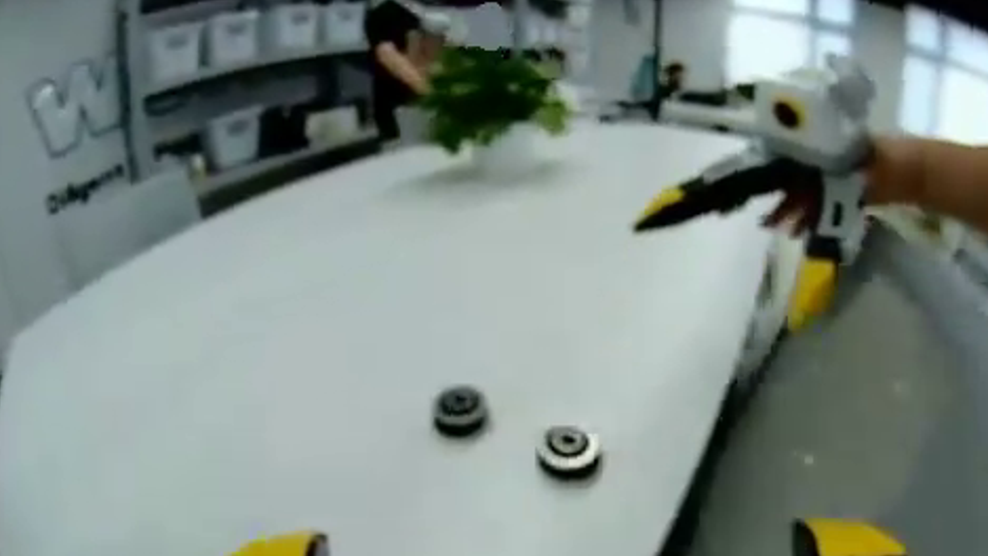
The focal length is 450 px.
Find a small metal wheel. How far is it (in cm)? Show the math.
Location: (569, 451)
Edges: (538, 452), (601, 452)
Size in pixels = 601 - 538 = 63 px
Real size: about 4.1 cm
Distance = focal length * real size / size in pixels = 450 * 4.1 / 63 = 29.3 cm
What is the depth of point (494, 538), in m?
0.246
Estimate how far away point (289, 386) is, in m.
0.360
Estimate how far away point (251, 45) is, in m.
1.428
